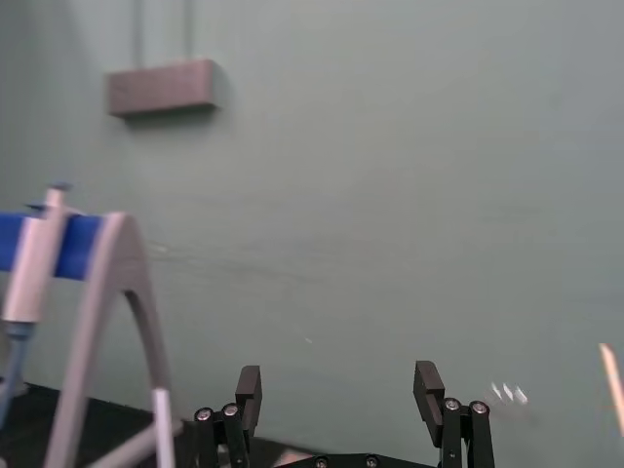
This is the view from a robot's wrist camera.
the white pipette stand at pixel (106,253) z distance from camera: 37.3 centimeters
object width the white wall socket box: 9.0 centimeters
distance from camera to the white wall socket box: 75.4 centimeters
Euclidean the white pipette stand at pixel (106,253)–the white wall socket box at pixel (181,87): 49.8 centimeters
